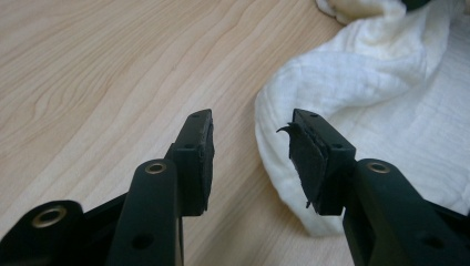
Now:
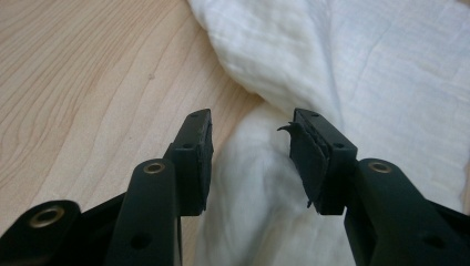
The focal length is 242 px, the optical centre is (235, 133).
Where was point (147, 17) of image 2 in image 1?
[179, 23]
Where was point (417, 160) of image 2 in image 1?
hidden
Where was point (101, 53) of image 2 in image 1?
[137, 46]
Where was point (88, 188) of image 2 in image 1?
[107, 145]
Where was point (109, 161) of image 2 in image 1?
[128, 127]
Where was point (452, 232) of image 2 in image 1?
on the gripper
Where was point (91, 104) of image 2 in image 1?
[122, 82]
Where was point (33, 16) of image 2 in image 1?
[91, 12]
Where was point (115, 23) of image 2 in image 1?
[152, 25]
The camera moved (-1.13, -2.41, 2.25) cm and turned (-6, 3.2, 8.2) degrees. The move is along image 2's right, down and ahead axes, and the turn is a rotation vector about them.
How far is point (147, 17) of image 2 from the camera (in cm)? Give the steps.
In image 1: (179, 23)
Lens distortion: small
Corrected for the turn = (179, 23) rotated by (6, -3.2, -8.2) degrees = (143, 0)
Parallax in y = 0 − 17 = -17 px
Pixels from centre = 0 − 133 = -133 px
Depth = (focal length × move down − pixels from centre × move ahead) ÷ parallax = (242 × (-2.41) − (-133) × 2.25) ÷ (-17) = (-583.22 − (-299.25)) ÷ (-17) = -283.97 ÷ (-17) = 16.7 cm
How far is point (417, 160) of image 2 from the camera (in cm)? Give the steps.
In image 1: hidden, so can't triangulate
Estimated depth ≈ 13.3 cm
